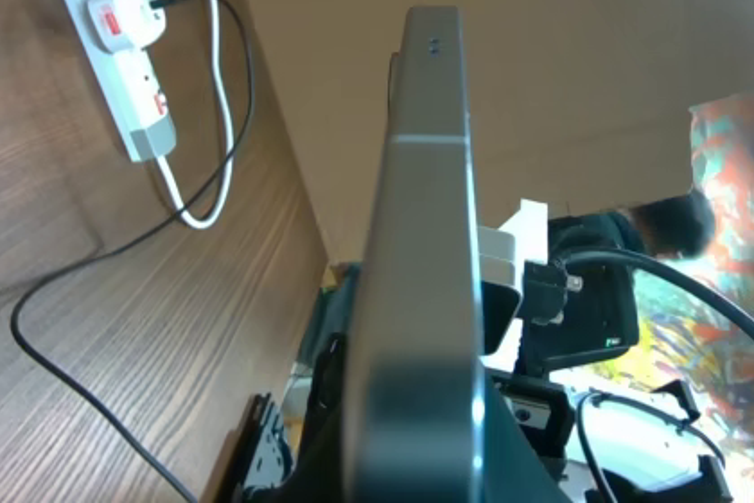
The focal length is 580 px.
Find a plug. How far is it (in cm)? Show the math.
Location: (130, 24)
Edges: (95, 28), (158, 7)
Apparent size = sqrt((158 - 95)^2 + (28 - 7)^2) = 66 px
Physical size: about 5.3 cm
Distance = focal length * physical size / apparent size = 580 * 5.3 / 66 = 46.6 cm
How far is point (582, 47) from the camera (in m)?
0.89
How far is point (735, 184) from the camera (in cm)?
260.5
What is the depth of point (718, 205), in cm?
265.1
